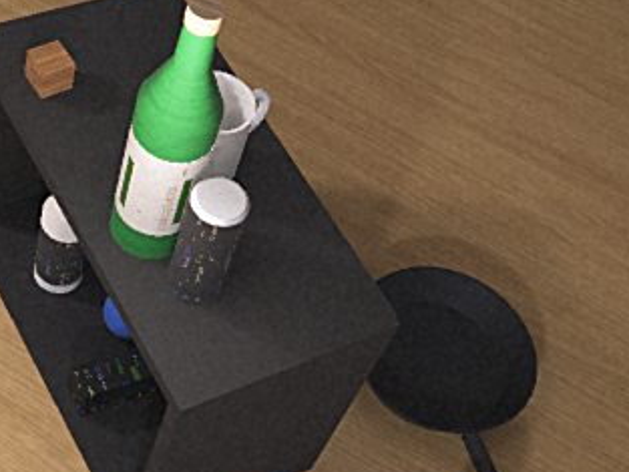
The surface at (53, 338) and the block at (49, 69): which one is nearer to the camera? block at (49, 69)
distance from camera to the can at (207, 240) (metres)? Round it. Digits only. 1.1
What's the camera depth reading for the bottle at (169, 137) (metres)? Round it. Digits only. 1.1
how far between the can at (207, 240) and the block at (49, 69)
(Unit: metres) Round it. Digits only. 0.3
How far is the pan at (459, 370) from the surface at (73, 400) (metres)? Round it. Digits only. 0.5
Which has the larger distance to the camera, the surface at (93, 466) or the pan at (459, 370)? pan at (459, 370)
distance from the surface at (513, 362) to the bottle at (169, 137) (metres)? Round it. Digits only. 0.7
